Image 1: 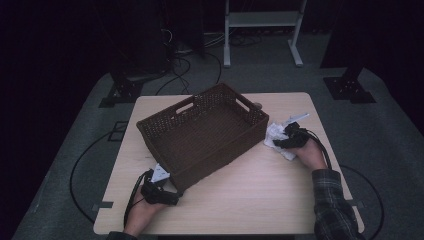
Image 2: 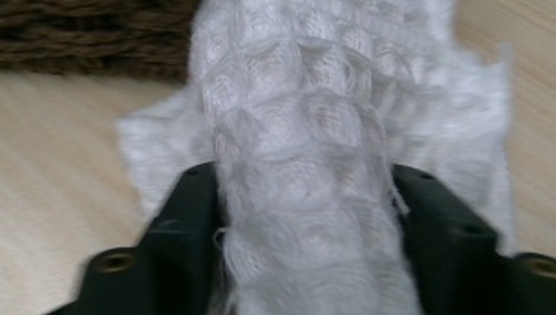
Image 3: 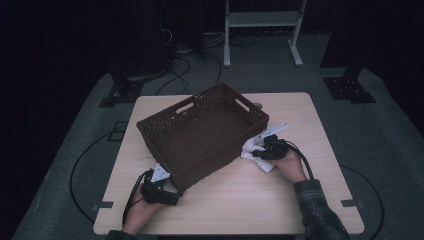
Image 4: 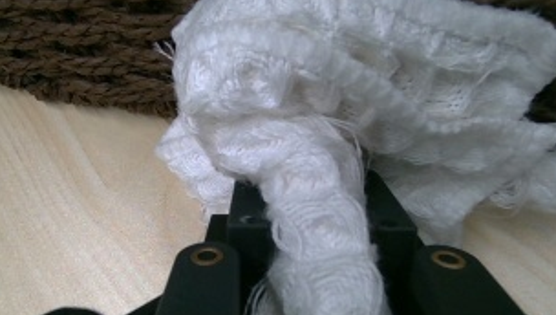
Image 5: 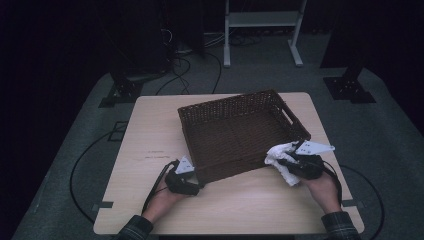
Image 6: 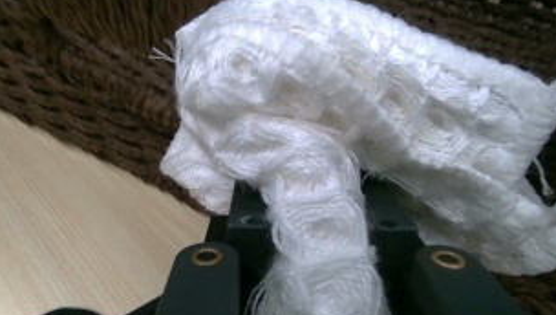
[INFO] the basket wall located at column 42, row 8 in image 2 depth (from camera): 9.7 centimeters
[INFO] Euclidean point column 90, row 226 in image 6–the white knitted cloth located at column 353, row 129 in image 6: 15.3 centimeters
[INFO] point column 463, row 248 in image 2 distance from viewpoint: 6.6 centimeters
